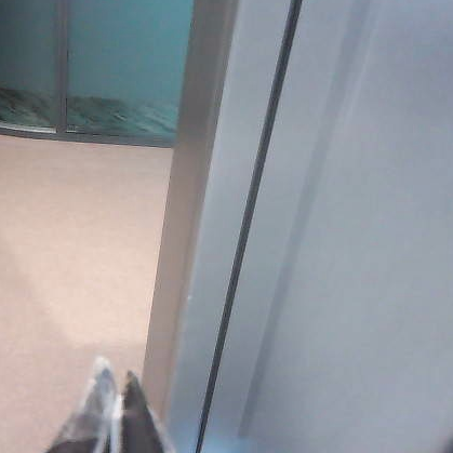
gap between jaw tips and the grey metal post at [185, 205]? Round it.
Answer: roughly 7 inches
